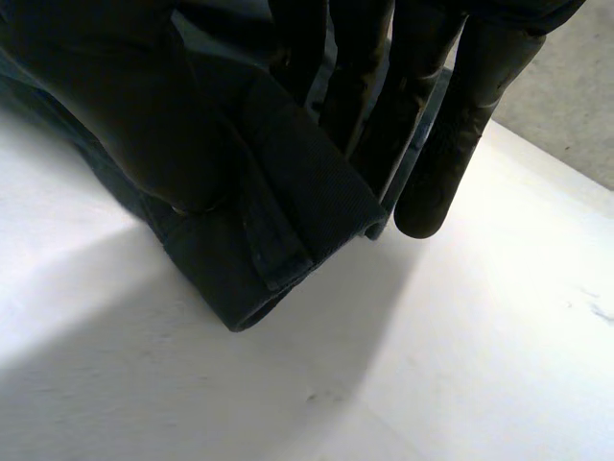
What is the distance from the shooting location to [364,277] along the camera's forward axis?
15.4cm

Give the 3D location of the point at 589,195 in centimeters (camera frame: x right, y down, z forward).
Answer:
(32.4, -3.6, 42.4)

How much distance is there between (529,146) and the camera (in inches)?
19.77

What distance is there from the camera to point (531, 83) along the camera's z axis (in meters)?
0.505

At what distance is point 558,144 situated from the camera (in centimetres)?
51.6

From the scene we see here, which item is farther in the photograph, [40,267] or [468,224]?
[468,224]

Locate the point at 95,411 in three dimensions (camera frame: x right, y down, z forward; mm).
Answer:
(-46, 41, 83)

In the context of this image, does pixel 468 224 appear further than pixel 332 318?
Yes

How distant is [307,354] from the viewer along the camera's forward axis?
0.116m

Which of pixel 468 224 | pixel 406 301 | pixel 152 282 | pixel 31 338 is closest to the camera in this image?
pixel 31 338

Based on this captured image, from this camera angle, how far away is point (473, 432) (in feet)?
0.390

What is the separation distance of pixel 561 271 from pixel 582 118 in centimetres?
37.2

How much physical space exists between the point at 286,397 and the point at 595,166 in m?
0.580

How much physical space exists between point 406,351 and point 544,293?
0.119m

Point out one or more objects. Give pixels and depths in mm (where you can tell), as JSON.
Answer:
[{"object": "table", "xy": [432, 365], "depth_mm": 133}, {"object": "cloth", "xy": [279, 221]}]

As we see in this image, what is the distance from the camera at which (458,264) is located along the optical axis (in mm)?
191

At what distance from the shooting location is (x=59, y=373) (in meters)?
0.086

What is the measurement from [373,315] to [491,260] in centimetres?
10.4
